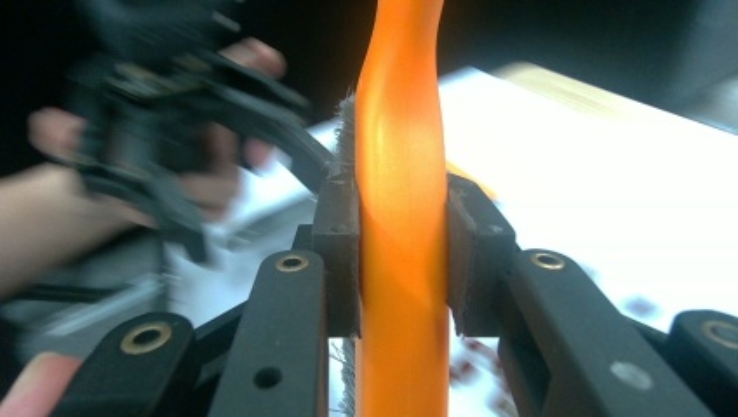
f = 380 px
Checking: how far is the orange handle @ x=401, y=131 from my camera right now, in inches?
3.2 in or so.
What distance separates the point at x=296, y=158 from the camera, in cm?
The camera is 18.9 cm from the point at x=296, y=158.
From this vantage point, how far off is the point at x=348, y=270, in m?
Maybe 0.076 m.
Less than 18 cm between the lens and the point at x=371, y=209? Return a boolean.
true
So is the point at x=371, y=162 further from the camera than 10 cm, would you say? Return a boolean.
false
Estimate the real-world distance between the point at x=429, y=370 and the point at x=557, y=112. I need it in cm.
About 46.9 cm.
